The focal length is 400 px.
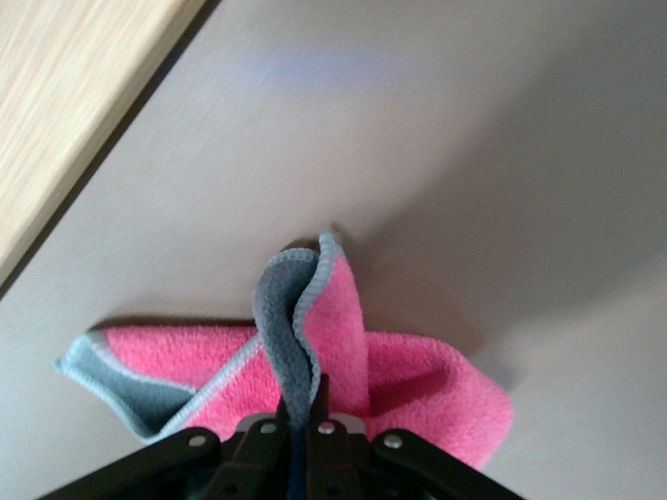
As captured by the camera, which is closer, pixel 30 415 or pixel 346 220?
pixel 346 220

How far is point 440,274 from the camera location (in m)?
0.15

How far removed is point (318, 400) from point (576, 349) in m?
0.11

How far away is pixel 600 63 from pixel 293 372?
5.26 inches

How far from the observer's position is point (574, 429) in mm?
186

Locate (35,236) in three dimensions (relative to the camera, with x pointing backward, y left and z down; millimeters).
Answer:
(-159, 119, -6)

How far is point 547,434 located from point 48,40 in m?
0.25

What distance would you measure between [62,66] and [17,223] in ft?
0.20

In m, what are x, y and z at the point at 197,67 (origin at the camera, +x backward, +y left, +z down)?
(-0.127, 0.044, -0.059)

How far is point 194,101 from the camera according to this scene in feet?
0.43

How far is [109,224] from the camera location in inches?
6.19

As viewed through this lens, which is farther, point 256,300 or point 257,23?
point 256,300

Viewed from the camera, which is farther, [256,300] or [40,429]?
[40,429]

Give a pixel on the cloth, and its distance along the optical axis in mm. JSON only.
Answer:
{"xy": [313, 344], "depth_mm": 143}

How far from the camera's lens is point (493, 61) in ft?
0.39

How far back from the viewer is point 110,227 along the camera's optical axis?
0.16 m

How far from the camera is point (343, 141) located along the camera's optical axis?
0.439 ft

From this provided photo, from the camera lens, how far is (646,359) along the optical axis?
16.4cm
